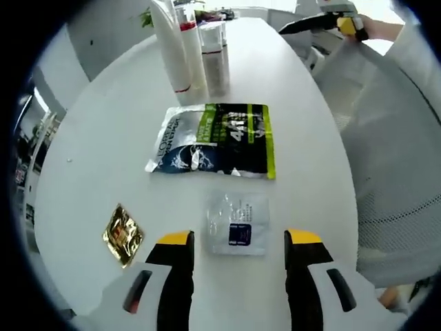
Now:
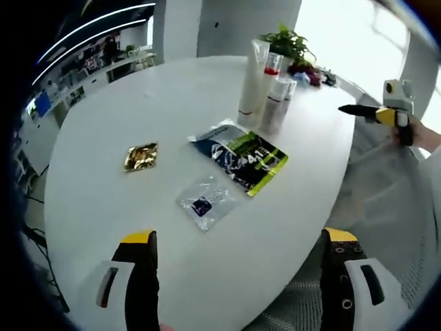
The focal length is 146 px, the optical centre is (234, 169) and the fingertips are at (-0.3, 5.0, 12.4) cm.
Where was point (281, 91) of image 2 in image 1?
[216, 38]
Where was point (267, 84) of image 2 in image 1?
[190, 42]
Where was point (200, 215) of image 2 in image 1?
[247, 243]
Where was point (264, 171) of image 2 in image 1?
[260, 138]
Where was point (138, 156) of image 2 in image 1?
[118, 238]
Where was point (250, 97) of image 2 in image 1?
[181, 67]
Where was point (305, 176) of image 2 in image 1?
[295, 115]
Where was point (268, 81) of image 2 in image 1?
[190, 37]
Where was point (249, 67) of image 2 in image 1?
[163, 37]
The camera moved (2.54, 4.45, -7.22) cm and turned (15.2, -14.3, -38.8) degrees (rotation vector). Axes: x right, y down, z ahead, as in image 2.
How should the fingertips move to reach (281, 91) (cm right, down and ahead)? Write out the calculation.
Match in image 1: (216, 38)
Lens distortion: too large to triangulate
Depth ~ 22.9 cm
Right of the camera ~ 8.5 cm
Down from the camera ~ -14.3 cm
Offset = (right, down, depth) - fingertips = (8.5, -14.3, 22.9) - (-0.3, 5.0, 12.4) = (8.8, -19.3, 10.5) cm
Between the fingers? no
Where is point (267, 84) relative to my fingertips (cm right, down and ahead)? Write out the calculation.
Match in image 1: (190, 42)
Lens distortion: too large to triangulate
Depth ~ 25.4 cm
Right of the camera ~ 6.5 cm
Down from the camera ~ -17.3 cm
Offset = (right, down, depth) - fingertips = (6.5, -17.3, 25.4) - (-0.3, 5.0, 12.4) = (6.8, -22.3, 13.0) cm
Between the fingers? no
